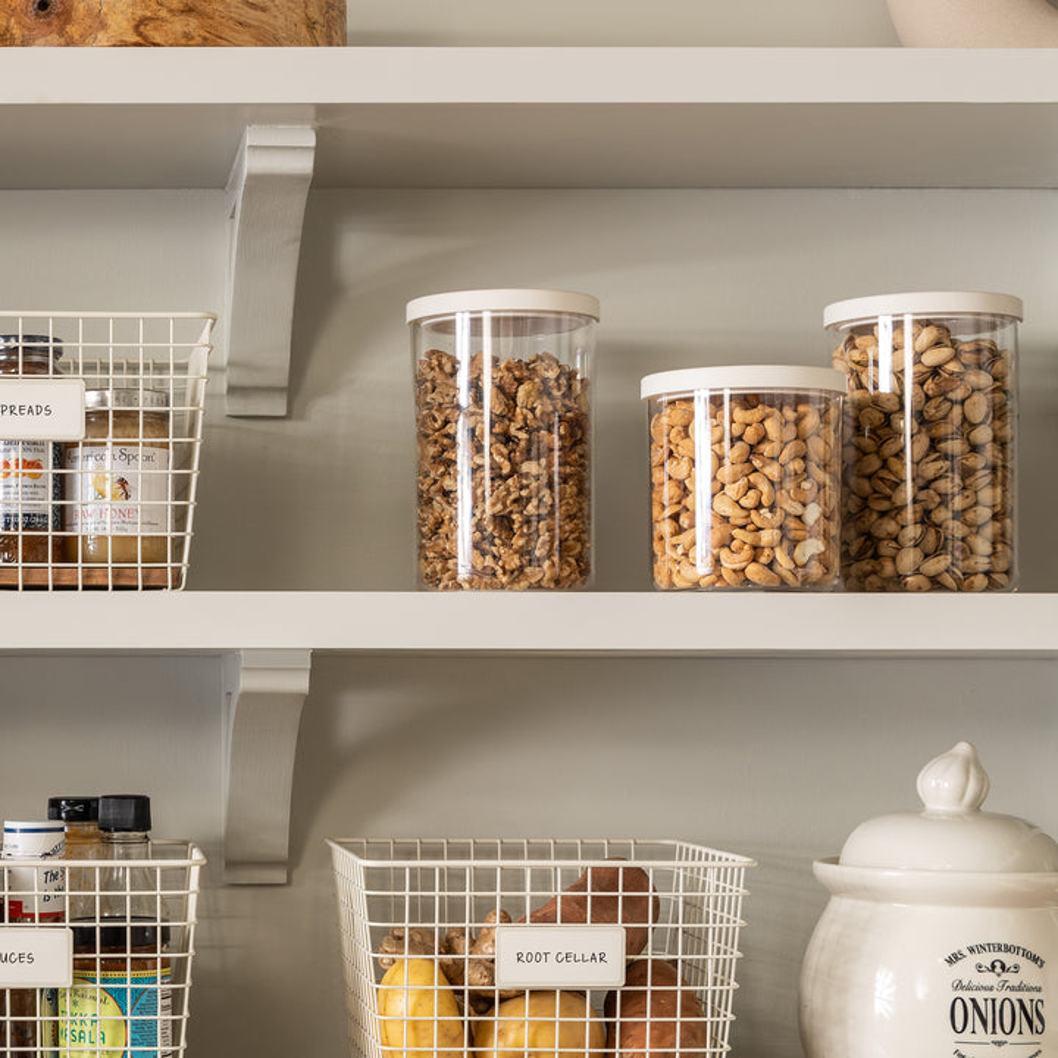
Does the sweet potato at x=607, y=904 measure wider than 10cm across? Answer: No
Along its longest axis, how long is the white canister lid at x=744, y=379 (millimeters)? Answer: Roughly 118mm
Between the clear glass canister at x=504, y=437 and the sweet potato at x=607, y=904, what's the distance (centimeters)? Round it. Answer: Roughly 28cm
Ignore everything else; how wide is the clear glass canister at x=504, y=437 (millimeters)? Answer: Roughly 99mm
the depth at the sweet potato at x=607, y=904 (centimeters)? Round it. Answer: Roughly 132cm
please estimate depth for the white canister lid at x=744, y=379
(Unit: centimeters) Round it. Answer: Roughly 129cm
